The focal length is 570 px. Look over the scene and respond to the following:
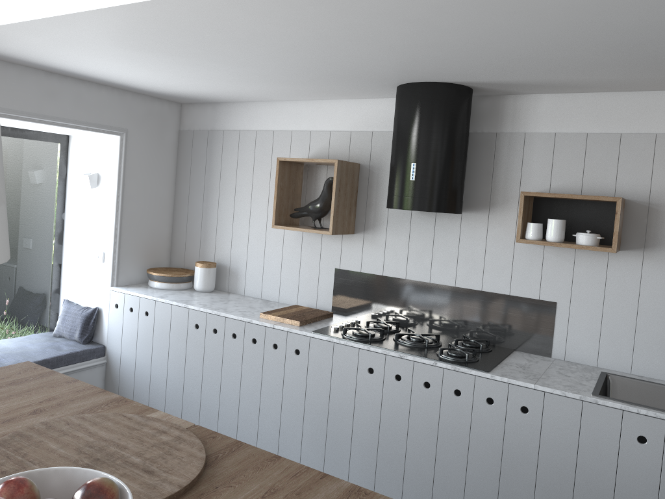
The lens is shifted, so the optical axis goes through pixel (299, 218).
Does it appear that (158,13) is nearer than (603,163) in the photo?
Yes

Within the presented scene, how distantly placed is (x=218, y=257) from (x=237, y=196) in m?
0.49

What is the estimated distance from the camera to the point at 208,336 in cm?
360

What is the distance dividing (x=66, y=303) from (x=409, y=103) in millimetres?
2905

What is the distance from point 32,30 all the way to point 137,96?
1.60 meters

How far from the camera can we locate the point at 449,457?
9.08 feet

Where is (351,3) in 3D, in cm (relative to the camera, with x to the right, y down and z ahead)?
(17, -70, 187)

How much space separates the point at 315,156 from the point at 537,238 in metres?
1.55

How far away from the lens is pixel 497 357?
297cm

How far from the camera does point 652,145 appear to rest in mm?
2806

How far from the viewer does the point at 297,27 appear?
219 cm

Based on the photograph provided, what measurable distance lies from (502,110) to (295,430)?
2.14 m

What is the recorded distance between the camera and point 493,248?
3.21 meters

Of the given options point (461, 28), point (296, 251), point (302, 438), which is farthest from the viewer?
point (296, 251)

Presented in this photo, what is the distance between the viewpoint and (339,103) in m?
3.76

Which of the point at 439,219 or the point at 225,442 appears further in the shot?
the point at 439,219

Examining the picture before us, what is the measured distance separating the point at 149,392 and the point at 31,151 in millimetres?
1914

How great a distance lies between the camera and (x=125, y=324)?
4.02 m

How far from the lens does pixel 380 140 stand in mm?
3587

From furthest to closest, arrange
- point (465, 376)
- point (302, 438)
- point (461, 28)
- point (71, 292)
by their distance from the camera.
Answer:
point (71, 292), point (302, 438), point (465, 376), point (461, 28)

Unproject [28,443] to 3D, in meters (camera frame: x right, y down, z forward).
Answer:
(-0.76, 0.63, 1.61)

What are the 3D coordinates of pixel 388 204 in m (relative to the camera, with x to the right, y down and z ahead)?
(0.49, -0.08, 3.18)

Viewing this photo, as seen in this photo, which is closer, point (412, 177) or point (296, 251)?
point (412, 177)
